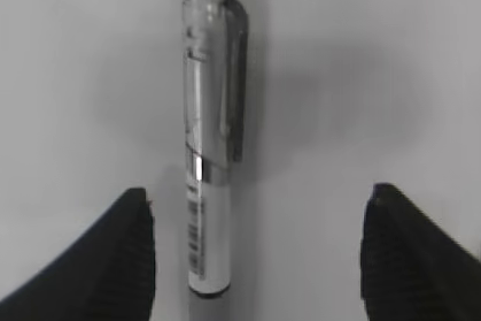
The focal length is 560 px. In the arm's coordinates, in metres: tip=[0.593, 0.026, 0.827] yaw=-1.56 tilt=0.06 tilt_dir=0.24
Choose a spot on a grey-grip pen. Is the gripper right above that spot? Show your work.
Grey-grip pen: at (208, 163)
Going straight down, the gripper lands at: (254, 135)
Error right in the picture ≈ -0.012 m
Error up in the picture ≈ -0.003 m
Picture right, in the arm's axes = (cos(yaw), sin(yaw)) = (cos(-1.56), sin(-1.56)) = (0.011, -1.000)
Picture up, in the arm's axes = (-sin(yaw), cos(yaw)) = (1.000, 0.011)
Move = error right × picture right + error up × picture up = -0.012 × (0.011, -1.000) + (-0.003) × (1.000, 0.011) = (-0.003, 0.012) m
New position = tip + move = (0.593, 0.026) + (-0.003, 0.012) = (0.590, 0.038) m
Length of the move = √((-0.003)² + 0.012²) = 0.012 m
Lined up (within 0.02 m)? 0.012 < 0.02, so yes
